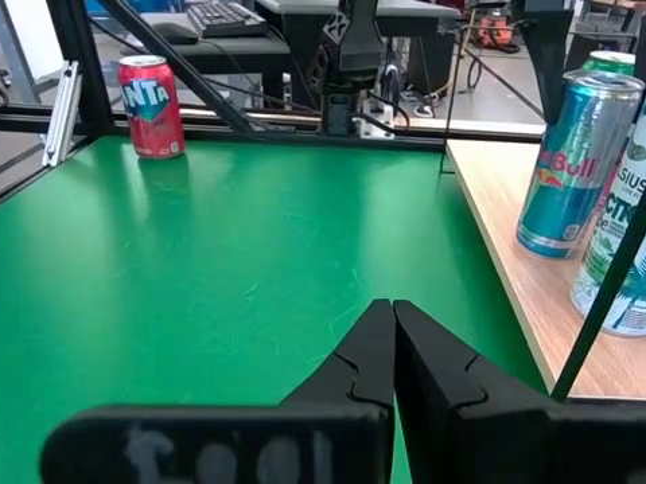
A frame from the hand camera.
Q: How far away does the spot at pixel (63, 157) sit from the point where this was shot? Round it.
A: 59 centimeters
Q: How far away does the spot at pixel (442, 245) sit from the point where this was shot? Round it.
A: 43 centimeters
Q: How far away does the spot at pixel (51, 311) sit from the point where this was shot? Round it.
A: 35 centimeters
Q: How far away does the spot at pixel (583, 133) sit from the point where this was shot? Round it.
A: 29 centimeters
